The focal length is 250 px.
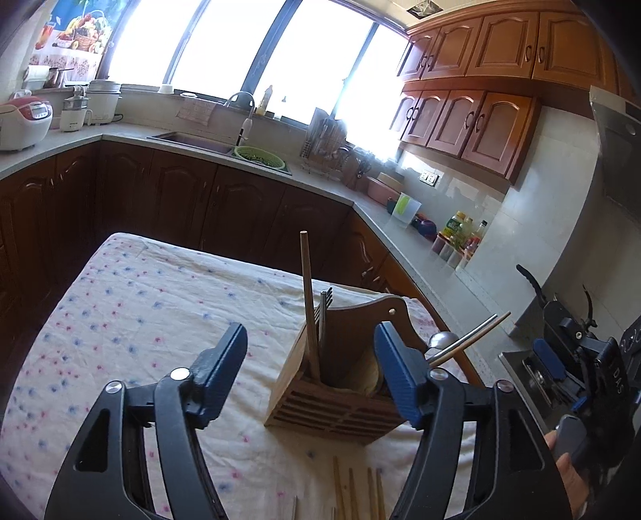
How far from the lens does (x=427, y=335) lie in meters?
0.54

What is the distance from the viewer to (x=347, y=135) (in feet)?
4.76

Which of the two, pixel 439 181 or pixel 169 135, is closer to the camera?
pixel 169 135

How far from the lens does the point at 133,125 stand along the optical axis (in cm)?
116.9

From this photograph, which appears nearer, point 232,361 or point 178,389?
point 178,389

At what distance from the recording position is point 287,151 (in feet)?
5.11

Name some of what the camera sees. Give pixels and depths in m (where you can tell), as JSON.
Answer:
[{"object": "fork", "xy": [328, 303], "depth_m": 0.212}, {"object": "spoon bowl", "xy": [443, 339], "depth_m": 0.242}, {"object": "tall wooden chopstick", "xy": [307, 296]}, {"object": "wooden utensil holder", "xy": [341, 396], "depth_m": 0.196}, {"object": "floral tablecloth", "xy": [152, 304], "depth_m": 0.316}]

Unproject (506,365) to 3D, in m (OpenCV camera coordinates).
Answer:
(0.496, 0.257, 0.432)

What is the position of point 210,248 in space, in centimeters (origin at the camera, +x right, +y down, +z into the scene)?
(-53.3, -7.7, 128.3)

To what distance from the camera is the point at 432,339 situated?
25.0 centimetres

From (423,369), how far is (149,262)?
1.474 feet

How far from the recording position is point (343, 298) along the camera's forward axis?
0.53m

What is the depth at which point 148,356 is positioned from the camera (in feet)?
0.81

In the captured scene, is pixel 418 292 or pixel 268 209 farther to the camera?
pixel 268 209

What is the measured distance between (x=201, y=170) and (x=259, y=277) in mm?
857

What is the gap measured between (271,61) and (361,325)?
1925 millimetres

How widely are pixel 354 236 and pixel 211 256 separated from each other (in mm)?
826

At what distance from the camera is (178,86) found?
1316mm
